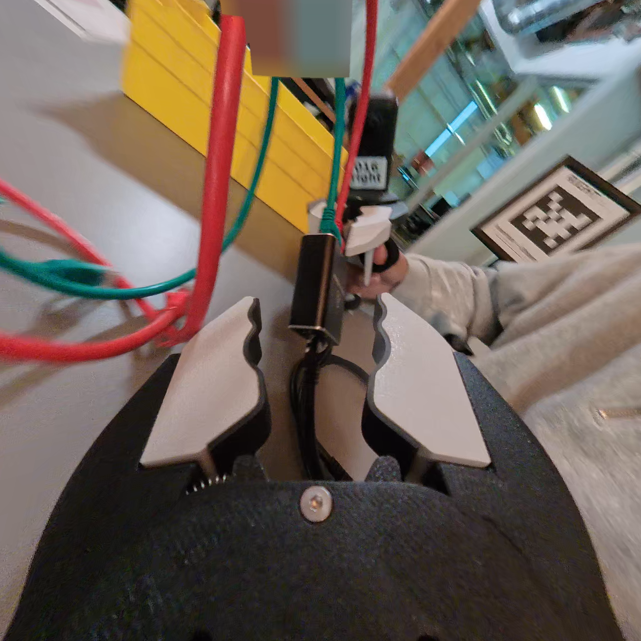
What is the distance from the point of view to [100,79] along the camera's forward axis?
0.916 feet

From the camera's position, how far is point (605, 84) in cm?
218.7

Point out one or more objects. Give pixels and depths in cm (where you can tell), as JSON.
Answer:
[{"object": "red cord", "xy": [347, 180]}, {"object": "grey sleeve", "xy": [485, 301], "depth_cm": 41.7}, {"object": "small black switch", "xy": [313, 287], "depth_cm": 15.5}, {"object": "black cable", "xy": [308, 381]}, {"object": "green cord", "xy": [328, 222]}, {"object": "framed marker sign", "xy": [555, 218], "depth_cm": 75.3}]

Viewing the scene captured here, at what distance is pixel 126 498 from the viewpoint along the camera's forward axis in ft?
0.178

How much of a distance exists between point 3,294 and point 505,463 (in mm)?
200

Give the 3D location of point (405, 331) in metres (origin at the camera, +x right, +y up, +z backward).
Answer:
(0.032, -0.004, -0.102)

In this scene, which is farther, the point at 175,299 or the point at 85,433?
the point at 175,299

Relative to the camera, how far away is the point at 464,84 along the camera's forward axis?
473.3 centimetres

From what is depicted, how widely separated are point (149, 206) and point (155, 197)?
0.018m

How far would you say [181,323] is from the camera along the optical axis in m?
0.166

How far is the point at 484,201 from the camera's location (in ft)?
8.882

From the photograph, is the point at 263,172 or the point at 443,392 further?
the point at 263,172

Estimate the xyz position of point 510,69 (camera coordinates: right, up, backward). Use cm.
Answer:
(229.5, 302.4, -324.6)

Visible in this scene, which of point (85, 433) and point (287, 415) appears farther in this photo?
point (287, 415)

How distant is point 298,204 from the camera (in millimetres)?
369

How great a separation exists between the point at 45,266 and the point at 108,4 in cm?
57.2

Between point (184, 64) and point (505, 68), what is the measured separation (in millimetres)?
4852

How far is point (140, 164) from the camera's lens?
24.1 centimetres
